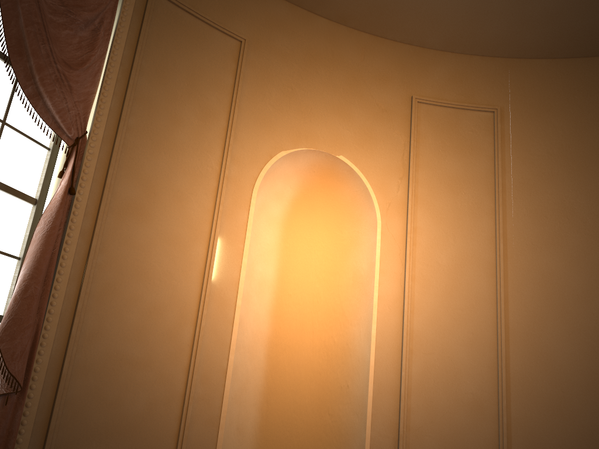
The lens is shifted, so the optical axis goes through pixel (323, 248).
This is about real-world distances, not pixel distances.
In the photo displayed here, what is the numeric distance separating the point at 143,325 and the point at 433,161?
2380 millimetres

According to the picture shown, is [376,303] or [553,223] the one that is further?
[553,223]

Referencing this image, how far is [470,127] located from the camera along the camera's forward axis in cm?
405

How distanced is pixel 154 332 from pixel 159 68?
157 centimetres

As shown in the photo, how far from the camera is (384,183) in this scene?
3788 millimetres

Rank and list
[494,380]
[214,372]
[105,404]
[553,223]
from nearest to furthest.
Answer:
[105,404], [214,372], [494,380], [553,223]

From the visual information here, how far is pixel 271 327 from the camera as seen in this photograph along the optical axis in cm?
368

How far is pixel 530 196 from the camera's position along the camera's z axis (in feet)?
12.7

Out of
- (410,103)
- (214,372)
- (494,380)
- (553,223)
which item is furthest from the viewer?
(410,103)

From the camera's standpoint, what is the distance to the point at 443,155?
395 cm

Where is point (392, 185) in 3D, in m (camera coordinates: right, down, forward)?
(0.50, -0.46, 3.80)

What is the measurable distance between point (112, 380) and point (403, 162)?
2.46m

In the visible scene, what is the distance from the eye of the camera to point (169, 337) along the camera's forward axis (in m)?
2.87

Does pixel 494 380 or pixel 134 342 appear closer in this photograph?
pixel 134 342

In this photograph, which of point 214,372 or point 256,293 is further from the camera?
point 256,293

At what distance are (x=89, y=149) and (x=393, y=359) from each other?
2224 millimetres

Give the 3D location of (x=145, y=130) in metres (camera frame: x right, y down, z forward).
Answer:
(-1.03, -0.68, 2.99)

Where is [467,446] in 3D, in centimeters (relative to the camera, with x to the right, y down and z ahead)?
(93, 128, 334)

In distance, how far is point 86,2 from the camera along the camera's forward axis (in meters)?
2.78

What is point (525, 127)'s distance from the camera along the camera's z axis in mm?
4045

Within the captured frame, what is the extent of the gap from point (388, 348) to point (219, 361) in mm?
1130

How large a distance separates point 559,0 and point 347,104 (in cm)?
164

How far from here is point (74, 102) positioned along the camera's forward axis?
2719 mm
